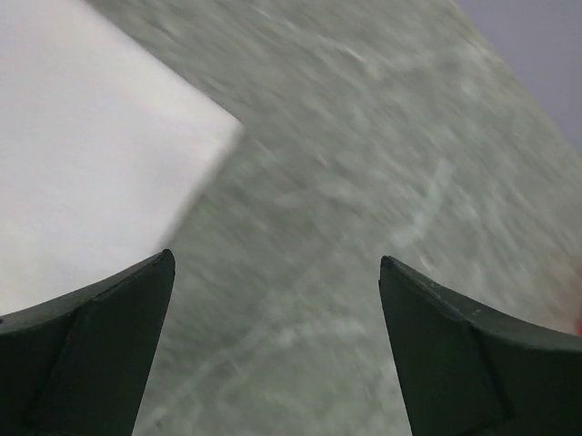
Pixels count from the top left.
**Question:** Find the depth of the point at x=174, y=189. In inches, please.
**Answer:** about 12.1 inches

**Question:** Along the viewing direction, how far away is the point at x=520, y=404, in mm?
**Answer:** about 60 millimeters

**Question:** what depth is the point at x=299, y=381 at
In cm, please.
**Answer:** about 35.5 centimeters

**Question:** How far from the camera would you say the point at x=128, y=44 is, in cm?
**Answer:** about 29.1 centimeters

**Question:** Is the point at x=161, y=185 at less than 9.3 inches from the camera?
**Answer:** no

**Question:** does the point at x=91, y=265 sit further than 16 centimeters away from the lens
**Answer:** yes

